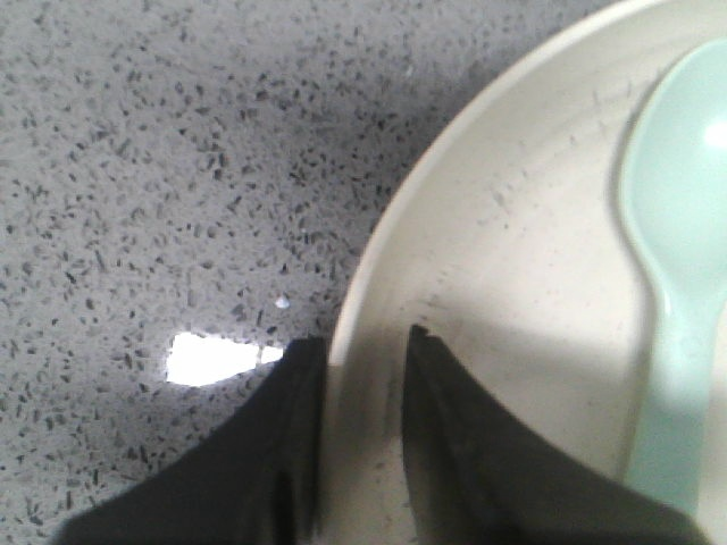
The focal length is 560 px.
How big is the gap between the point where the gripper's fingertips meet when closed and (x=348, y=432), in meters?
0.006

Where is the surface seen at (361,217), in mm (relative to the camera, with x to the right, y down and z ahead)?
(-1, -8, 135)

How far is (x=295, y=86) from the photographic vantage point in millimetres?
136

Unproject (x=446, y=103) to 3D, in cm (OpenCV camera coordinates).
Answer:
(2.0, -3.5, 13.5)

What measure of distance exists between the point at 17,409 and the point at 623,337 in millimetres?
143

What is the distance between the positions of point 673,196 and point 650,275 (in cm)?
1.8

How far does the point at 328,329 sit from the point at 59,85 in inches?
3.46

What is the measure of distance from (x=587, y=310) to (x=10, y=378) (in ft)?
0.449

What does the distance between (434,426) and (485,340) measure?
39 mm

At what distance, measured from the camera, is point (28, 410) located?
0.134 m

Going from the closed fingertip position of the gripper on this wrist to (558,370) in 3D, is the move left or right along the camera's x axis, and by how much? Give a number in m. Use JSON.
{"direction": "right", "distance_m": 0.045}

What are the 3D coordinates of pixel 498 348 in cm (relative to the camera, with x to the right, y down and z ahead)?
(3.1, 2.3, 12.9)

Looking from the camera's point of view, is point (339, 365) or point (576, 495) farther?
point (339, 365)

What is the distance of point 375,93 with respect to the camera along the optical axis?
0.135 metres

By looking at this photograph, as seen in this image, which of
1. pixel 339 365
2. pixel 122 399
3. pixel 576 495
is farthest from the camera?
pixel 122 399

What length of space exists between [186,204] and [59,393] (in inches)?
2.12

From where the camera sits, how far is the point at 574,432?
130 millimetres

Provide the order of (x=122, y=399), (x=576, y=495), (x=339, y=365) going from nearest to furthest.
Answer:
(x=576, y=495), (x=339, y=365), (x=122, y=399)

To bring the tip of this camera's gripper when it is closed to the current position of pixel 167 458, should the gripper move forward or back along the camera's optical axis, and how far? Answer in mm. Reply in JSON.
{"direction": "back", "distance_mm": 47}

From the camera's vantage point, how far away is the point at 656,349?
0.426 feet

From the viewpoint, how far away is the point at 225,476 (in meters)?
0.066

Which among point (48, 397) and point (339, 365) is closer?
point (339, 365)

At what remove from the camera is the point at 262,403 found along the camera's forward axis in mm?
86

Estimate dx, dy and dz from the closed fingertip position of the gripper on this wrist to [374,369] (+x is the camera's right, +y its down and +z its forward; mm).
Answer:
(3, -7, 6)

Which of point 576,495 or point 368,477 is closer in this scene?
point 576,495

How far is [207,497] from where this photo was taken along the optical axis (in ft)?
0.198

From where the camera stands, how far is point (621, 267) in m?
0.130
